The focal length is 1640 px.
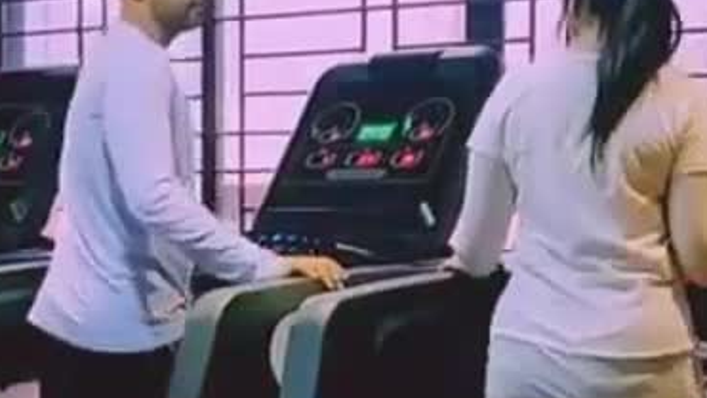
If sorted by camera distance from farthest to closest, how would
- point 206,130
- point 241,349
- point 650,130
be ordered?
point 206,130 → point 241,349 → point 650,130

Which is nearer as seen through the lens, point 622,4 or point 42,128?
point 622,4

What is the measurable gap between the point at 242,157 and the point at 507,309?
6.76 feet

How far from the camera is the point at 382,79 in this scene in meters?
3.13

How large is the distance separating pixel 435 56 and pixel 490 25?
2.29 ft

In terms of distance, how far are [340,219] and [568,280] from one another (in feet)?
3.12

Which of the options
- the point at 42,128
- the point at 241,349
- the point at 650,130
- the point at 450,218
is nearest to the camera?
the point at 650,130

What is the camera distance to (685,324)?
216cm

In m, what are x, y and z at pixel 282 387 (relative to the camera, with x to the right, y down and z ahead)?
(-0.10, 0.26, 2.26)

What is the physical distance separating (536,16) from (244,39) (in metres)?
0.85

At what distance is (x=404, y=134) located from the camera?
9.92ft

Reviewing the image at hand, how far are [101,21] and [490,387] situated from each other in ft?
8.19

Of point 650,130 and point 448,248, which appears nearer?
point 650,130

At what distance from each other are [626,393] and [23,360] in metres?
1.40

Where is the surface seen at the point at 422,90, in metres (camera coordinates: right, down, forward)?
(0.13, -0.20, 3.06)

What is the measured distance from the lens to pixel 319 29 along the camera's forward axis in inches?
158

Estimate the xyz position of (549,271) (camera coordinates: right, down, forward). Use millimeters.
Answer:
(253, 93, 2126)

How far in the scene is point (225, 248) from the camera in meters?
2.57

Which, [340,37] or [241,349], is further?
[340,37]

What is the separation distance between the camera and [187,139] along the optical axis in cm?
272

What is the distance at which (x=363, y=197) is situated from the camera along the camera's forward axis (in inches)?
118

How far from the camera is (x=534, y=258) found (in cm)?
214

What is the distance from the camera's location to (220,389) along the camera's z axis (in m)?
2.45
